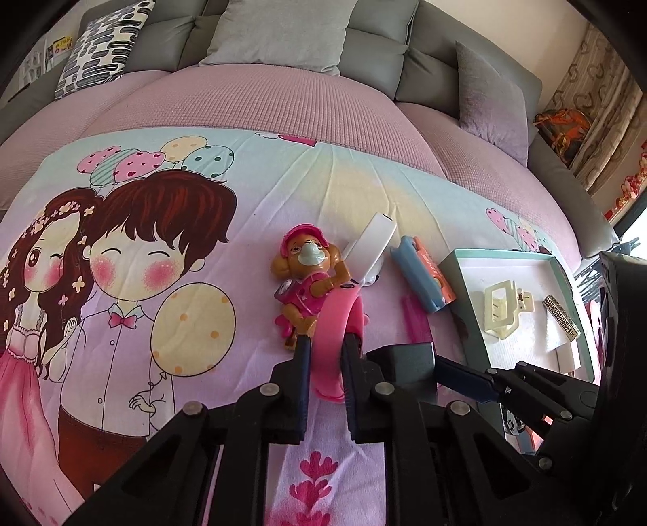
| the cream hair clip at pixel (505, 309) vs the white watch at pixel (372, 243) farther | The cream hair clip |
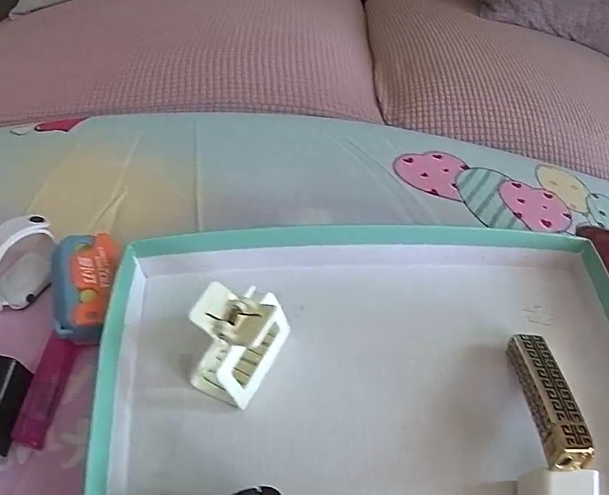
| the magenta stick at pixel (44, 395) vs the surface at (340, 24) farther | The surface at (340, 24) |
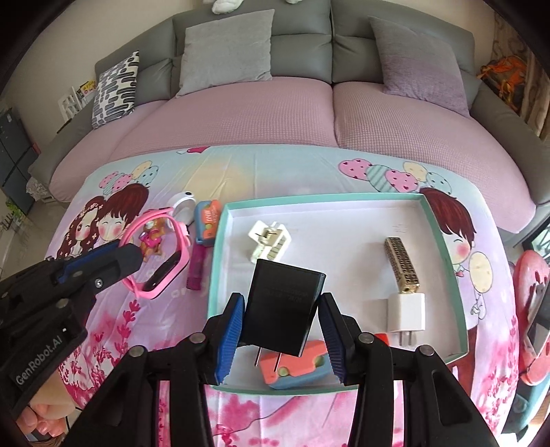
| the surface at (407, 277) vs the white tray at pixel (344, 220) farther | The white tray at pixel (344, 220) |
